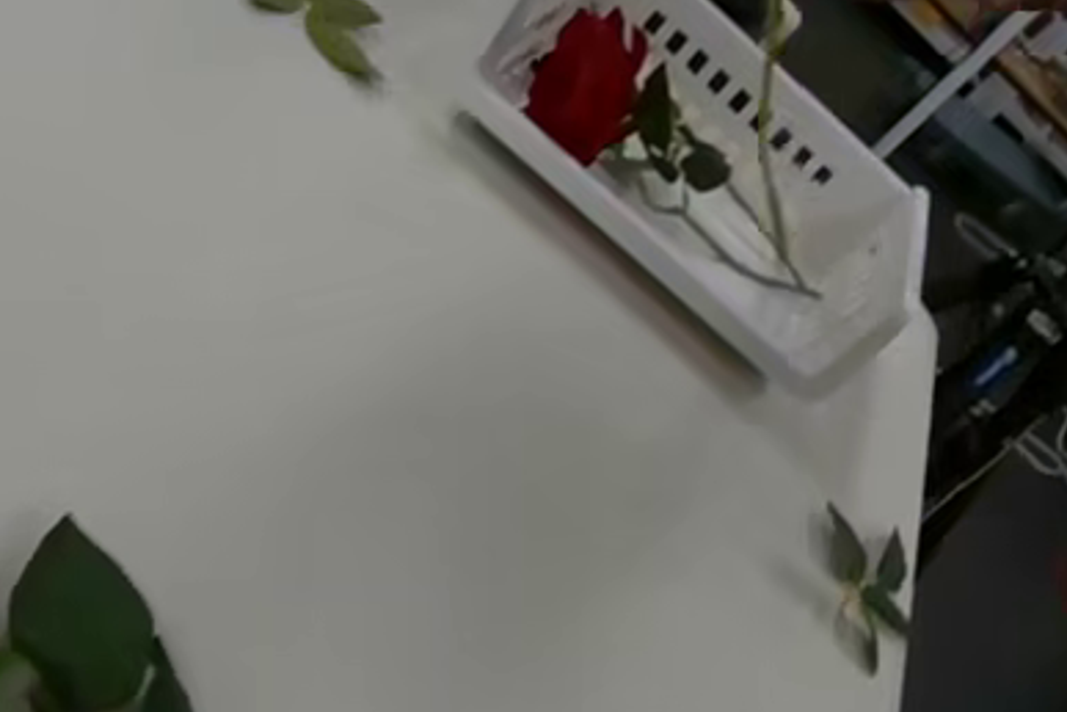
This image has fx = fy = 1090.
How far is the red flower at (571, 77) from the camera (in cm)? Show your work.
Actual size: about 7.0 cm
Edge pixels: (539, 67), (631, 98)
Apparent size = sqrt((631 - 539)^2 + (98 - 67)^2) = 97 px
Depth = focal length * actual size / apparent size = 1090 * 7.0 / 97 = 78.7 cm
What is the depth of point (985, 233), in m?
4.257
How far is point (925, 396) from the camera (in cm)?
99.0
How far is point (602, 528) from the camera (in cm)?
59.9
